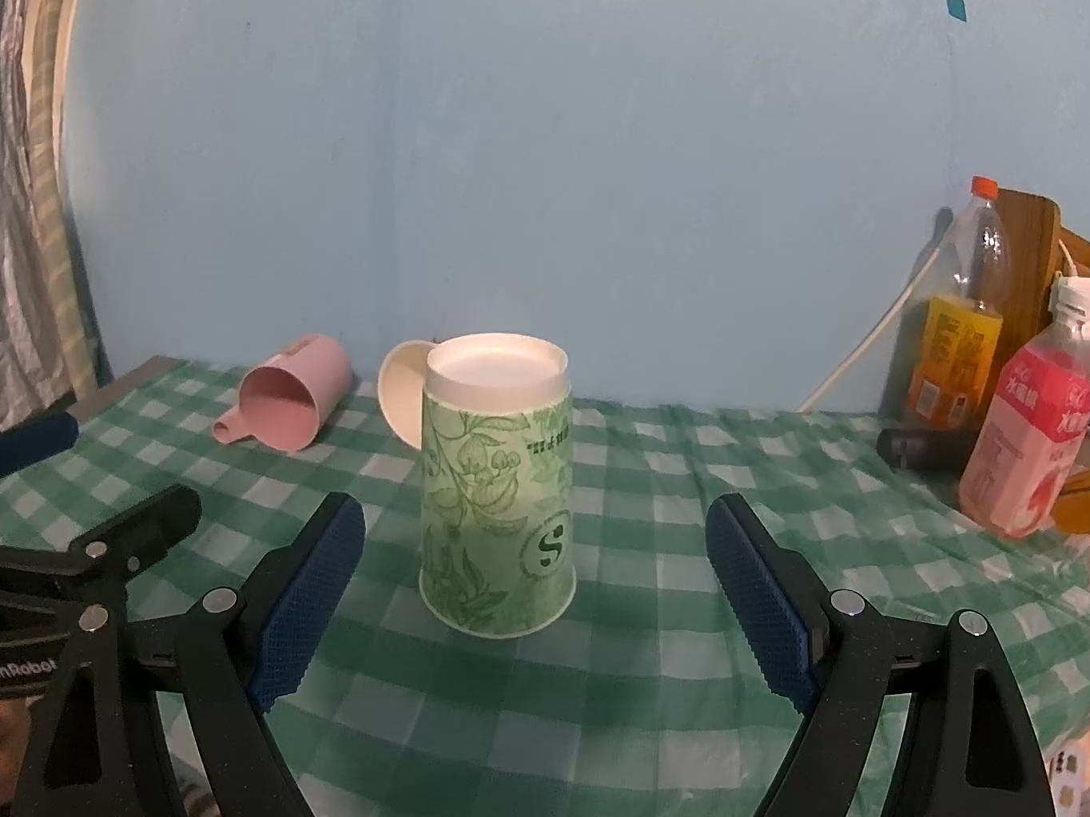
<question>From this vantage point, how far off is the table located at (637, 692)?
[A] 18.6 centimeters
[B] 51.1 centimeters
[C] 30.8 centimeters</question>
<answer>A</answer>
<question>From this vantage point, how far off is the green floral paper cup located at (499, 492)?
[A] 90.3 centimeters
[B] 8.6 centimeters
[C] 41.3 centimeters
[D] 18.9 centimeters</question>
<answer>D</answer>
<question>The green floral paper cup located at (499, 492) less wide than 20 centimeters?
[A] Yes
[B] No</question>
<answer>A</answer>
